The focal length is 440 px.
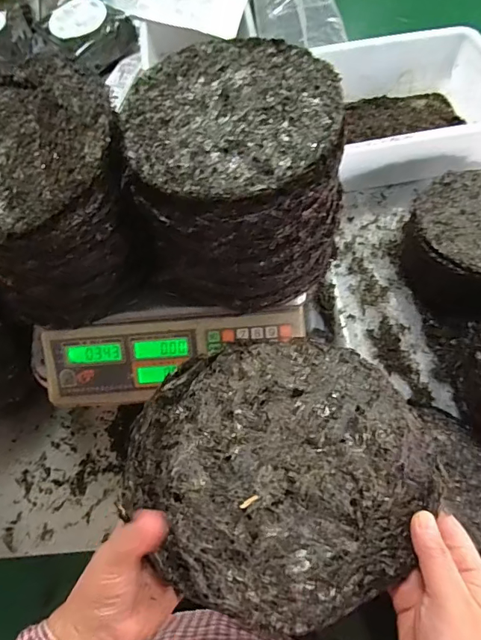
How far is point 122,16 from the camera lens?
1.168 metres

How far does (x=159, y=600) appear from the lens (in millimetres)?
328

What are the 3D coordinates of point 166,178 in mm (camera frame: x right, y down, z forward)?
(-64, -122, 377)

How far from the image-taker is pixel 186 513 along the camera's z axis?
29.9 centimetres

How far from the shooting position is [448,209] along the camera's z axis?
0.594 meters

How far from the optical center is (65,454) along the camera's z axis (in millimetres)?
697

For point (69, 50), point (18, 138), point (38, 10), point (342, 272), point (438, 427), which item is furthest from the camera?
point (38, 10)

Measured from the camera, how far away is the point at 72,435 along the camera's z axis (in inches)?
27.87

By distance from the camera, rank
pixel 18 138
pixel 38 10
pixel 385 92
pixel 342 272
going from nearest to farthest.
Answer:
pixel 18 138 < pixel 342 272 < pixel 385 92 < pixel 38 10

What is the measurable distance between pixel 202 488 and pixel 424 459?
16.8 cm

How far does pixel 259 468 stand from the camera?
31.8 cm

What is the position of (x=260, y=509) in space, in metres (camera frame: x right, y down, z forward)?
(0.014, 0.133, 0.306)

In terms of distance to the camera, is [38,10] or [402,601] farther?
[38,10]

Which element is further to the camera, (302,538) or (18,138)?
(18,138)

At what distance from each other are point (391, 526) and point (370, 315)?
35.0 cm

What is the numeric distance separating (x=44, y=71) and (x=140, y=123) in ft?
0.388

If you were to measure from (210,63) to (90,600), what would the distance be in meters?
0.468

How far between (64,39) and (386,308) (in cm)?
108.3

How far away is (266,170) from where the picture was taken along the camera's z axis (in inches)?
14.46

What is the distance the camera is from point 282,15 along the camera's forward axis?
1.015 meters

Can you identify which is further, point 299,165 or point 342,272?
point 342,272

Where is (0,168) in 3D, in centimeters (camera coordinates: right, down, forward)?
(-21.8, -13.7, 39.5)

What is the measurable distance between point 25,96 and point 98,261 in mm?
171
